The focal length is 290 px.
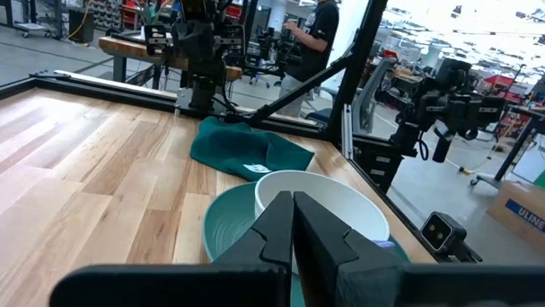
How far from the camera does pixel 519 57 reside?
3.93 meters

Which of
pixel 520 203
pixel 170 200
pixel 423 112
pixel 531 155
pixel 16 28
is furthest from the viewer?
pixel 16 28

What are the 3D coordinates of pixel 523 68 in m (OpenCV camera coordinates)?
(3.405, -1.153, 3.943)

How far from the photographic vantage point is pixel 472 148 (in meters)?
5.21

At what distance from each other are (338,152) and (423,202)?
9.328ft

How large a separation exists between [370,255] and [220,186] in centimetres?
41.8

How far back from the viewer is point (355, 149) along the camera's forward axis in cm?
86.5

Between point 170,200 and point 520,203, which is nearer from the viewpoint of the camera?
point 170,200

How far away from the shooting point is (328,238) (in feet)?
0.23

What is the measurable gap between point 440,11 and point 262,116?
4498mm

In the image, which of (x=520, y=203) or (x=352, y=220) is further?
(x=520, y=203)

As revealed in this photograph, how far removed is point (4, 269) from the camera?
9.95 inches

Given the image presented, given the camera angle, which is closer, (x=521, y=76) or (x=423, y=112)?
(x=423, y=112)

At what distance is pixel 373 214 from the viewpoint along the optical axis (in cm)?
34.6

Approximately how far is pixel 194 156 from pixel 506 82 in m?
5.00

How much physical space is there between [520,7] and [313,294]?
17.431ft

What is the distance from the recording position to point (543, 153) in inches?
141.50

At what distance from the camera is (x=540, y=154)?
3.62 m

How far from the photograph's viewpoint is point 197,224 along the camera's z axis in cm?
36.5

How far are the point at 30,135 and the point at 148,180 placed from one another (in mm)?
219

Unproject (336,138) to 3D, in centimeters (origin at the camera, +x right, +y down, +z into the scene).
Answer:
(18.1, -4.2, 82.7)

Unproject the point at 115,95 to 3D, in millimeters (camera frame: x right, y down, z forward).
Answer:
(-379, -140, 696)

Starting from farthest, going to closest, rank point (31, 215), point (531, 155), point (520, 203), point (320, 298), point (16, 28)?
1. point (16, 28)
2. point (531, 155)
3. point (520, 203)
4. point (31, 215)
5. point (320, 298)
